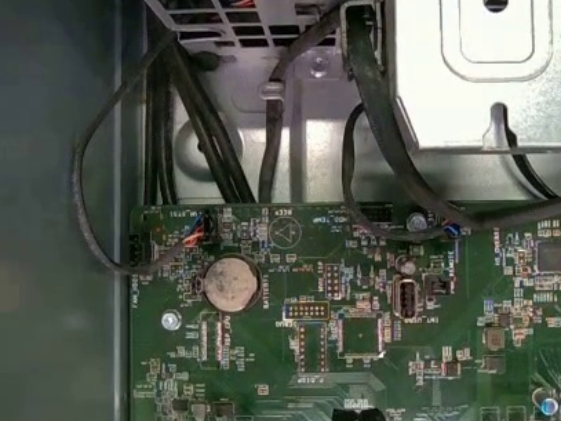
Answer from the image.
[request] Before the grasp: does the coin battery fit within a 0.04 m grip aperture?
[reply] yes
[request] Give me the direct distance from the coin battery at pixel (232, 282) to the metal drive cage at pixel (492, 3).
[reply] about 0.130 m
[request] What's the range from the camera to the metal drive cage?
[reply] about 0.132 m
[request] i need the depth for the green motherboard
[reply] about 0.208 m
